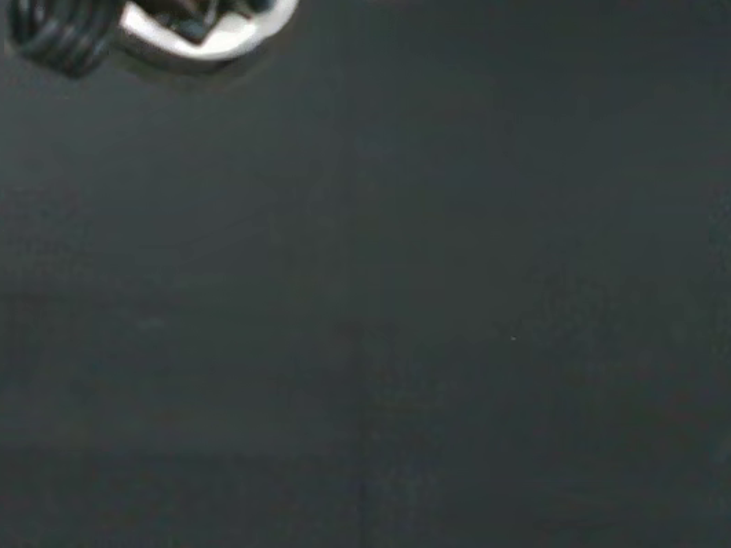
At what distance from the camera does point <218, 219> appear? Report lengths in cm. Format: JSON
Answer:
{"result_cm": 42.3}
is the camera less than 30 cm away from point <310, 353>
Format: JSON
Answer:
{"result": false}
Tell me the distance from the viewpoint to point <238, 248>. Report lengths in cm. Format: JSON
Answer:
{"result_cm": 41.8}
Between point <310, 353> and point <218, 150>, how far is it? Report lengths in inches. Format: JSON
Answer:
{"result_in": 4.8}
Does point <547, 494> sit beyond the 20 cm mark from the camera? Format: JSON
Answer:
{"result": true}
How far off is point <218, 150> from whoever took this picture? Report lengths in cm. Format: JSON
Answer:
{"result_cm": 44.3}
